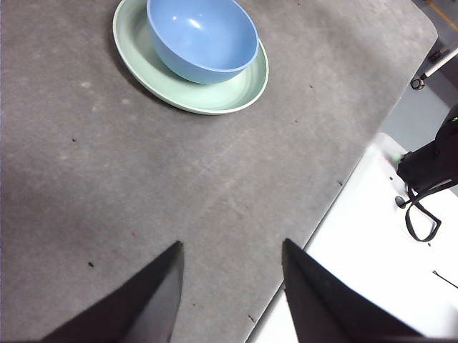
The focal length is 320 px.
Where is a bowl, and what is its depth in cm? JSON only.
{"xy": [204, 38], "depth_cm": 44.3}
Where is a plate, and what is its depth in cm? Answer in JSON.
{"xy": [231, 96], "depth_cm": 42.6}
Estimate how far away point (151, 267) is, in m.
0.098
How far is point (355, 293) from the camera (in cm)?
8.3
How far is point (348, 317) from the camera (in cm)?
7.2
